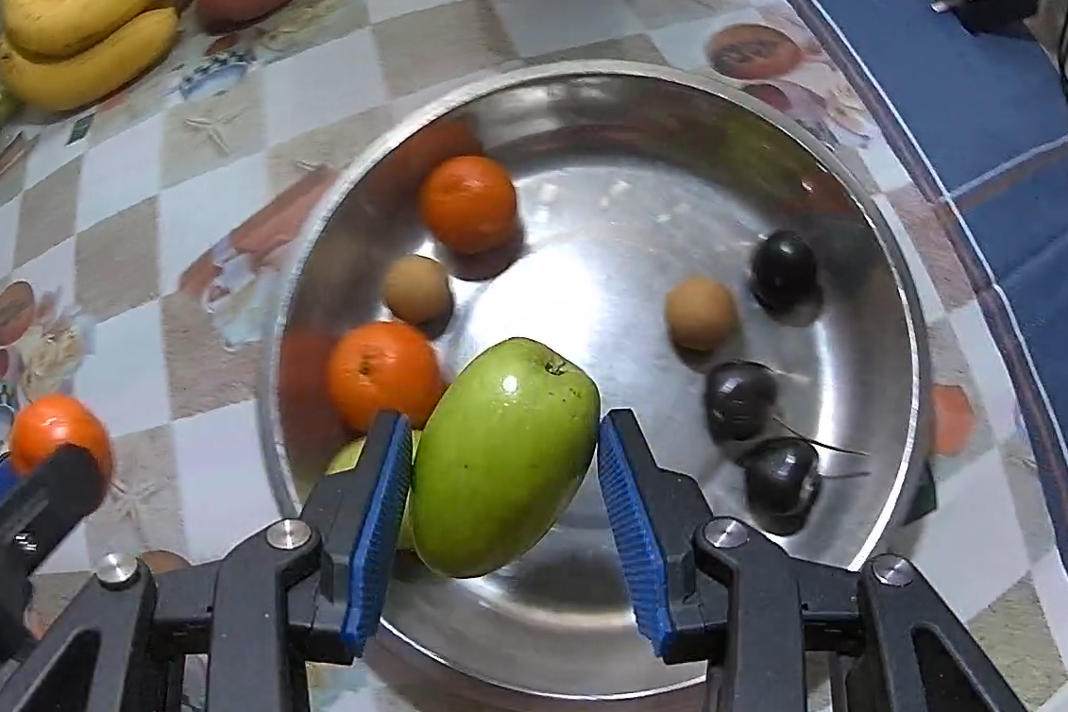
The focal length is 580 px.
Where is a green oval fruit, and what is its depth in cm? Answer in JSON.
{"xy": [509, 439], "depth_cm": 10.8}
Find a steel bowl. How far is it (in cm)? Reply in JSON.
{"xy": [651, 176], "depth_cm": 23.1}
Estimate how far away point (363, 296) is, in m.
0.221
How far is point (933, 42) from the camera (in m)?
0.247
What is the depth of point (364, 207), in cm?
21.9
